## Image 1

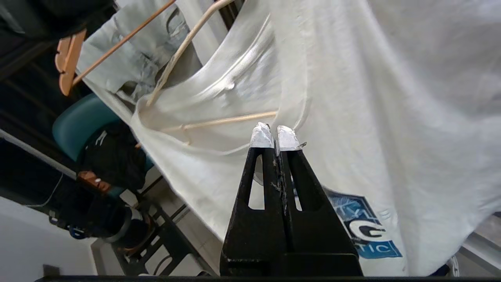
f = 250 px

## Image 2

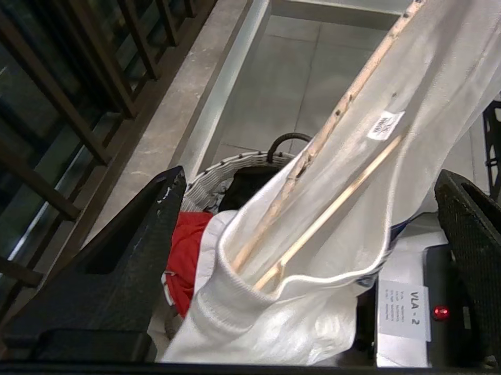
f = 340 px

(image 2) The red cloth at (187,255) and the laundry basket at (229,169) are 0.20 m apart.
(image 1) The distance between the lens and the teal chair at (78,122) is 0.92 m.
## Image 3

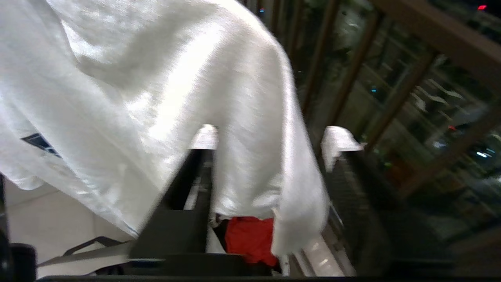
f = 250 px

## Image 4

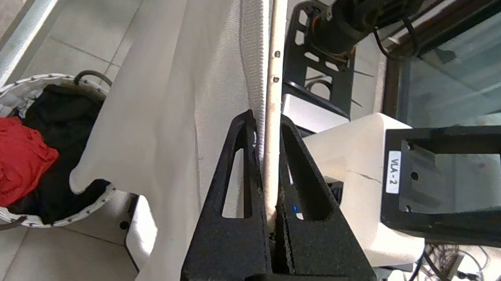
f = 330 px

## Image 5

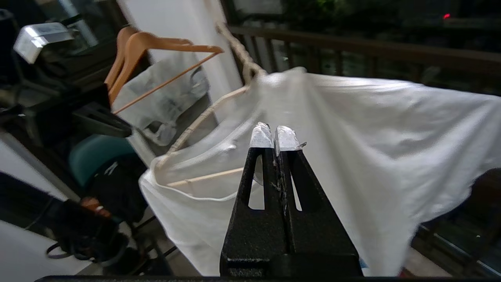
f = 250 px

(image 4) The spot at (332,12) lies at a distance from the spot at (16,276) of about 1.09 m.
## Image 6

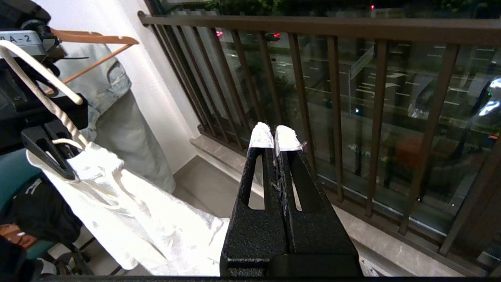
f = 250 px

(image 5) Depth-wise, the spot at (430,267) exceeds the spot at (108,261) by 0.31 m.
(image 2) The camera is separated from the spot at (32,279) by 0.61 m.
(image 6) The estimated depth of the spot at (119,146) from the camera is 0.82 m.
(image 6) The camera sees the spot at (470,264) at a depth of 0.78 m.
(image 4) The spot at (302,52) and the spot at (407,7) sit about 0.18 m from each other.
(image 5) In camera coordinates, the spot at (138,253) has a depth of 0.62 m.
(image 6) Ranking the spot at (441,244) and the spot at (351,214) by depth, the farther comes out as the spot at (351,214).
